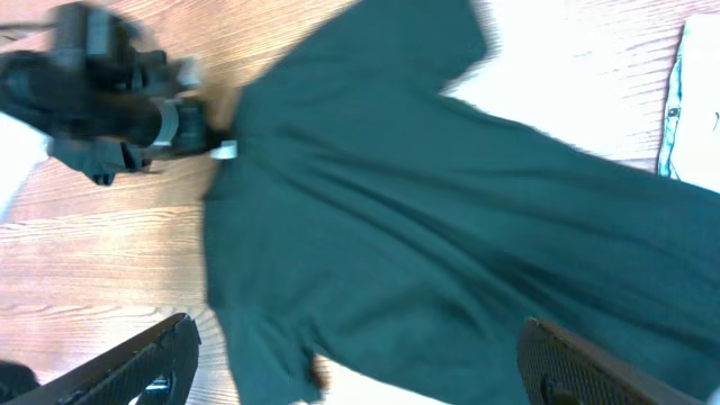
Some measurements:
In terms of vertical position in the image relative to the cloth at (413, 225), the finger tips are further down.
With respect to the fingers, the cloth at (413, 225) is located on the right.
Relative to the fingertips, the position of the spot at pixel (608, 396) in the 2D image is lower.
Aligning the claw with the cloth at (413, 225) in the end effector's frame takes 6.7 cm right and 14.2 cm down.
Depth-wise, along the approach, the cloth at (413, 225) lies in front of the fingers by 32.3 cm.
